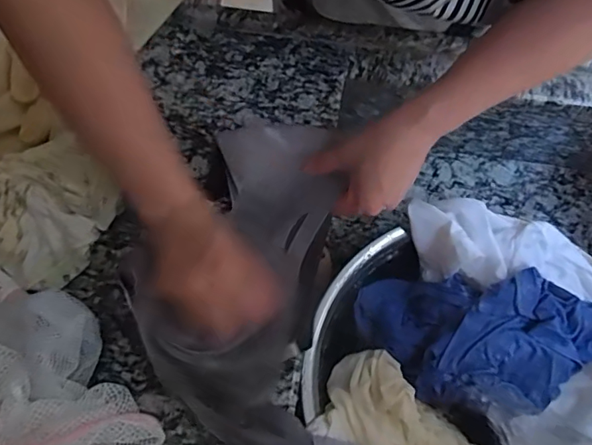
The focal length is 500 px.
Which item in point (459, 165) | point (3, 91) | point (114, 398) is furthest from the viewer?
point (459, 165)

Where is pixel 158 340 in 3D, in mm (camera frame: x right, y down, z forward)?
(-113, 97, 408)

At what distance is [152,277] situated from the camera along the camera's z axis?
41.4 cm

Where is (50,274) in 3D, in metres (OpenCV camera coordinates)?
(-0.230, 0.049, 0.471)

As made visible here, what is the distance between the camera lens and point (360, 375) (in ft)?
1.770

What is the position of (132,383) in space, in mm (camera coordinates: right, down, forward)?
(-147, 145, 445)

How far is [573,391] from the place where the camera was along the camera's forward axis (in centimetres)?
50.6

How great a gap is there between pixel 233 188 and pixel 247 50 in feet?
0.552

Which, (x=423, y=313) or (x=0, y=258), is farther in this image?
(x=423, y=313)

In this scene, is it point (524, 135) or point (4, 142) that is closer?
point (4, 142)

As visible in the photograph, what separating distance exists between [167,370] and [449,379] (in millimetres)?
284

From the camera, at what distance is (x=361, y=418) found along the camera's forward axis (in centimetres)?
51.1

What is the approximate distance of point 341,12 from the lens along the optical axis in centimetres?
51.4

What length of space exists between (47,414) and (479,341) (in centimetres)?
39.9

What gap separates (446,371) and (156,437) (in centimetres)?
28.8

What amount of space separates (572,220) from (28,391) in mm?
648

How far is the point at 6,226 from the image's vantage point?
458mm

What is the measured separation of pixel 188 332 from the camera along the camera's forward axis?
1.360ft

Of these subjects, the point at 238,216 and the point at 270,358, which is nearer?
the point at 270,358

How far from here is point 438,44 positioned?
1.747 feet

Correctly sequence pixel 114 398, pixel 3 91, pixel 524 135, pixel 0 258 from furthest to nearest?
pixel 524 135 > pixel 3 91 > pixel 0 258 > pixel 114 398

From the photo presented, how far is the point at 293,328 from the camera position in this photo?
1.472 feet

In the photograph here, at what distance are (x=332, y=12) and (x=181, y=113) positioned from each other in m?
0.187
